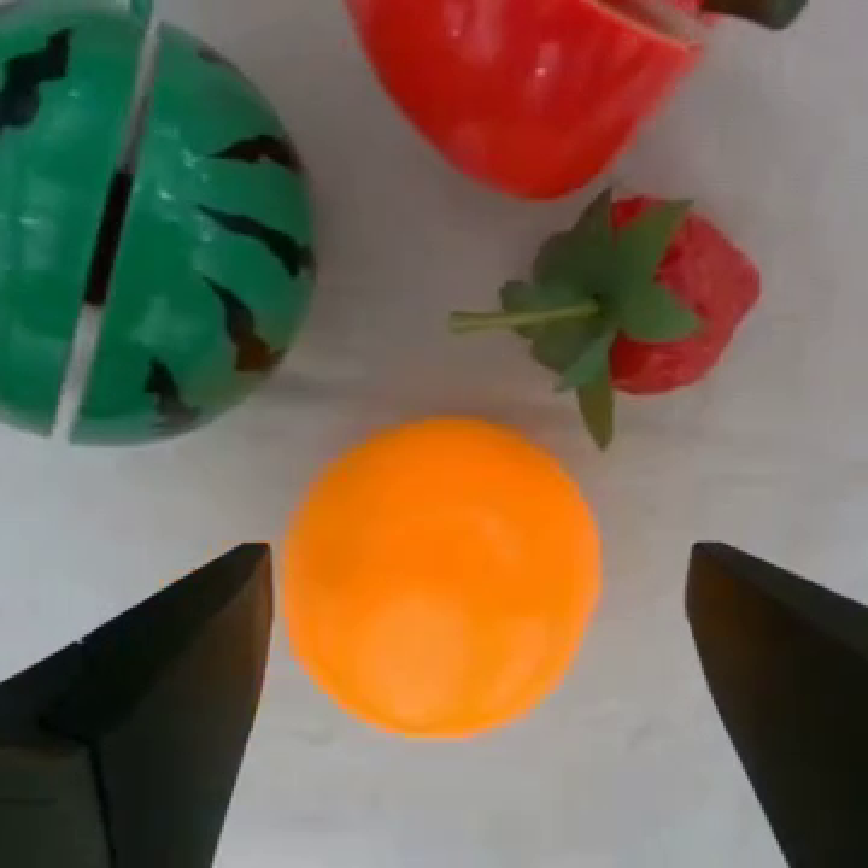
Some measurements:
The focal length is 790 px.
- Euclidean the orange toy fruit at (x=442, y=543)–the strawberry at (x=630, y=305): 0.05 m
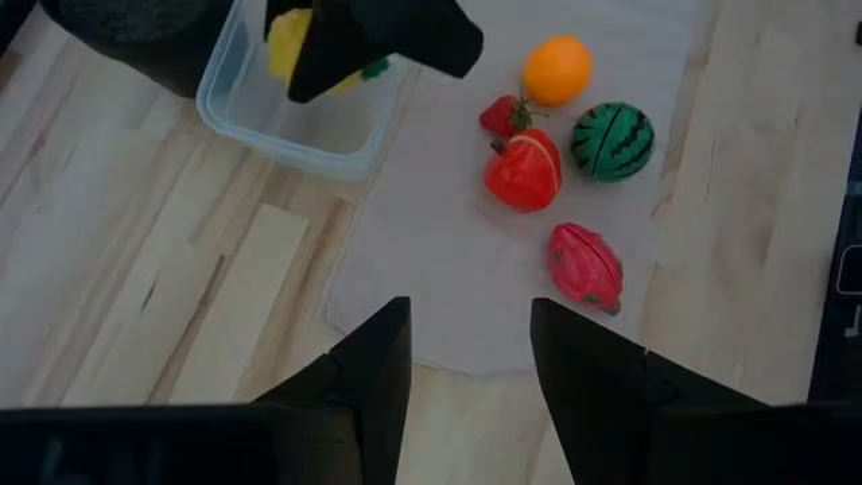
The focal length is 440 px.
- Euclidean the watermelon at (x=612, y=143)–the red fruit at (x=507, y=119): 0.08 m
